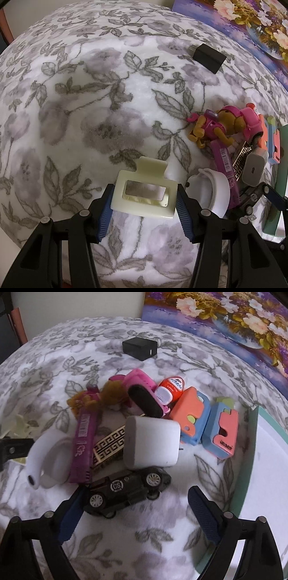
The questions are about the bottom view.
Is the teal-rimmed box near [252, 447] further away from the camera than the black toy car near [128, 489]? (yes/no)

yes

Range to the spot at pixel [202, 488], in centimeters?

approximately 12.4 cm

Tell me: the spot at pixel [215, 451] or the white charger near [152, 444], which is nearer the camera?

the white charger near [152, 444]

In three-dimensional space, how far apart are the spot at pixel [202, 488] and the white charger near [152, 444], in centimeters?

approximately 7.4 cm

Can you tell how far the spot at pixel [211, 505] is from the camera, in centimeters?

approximately 7.5 cm

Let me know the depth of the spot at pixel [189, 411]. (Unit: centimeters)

approximately 14.0 cm

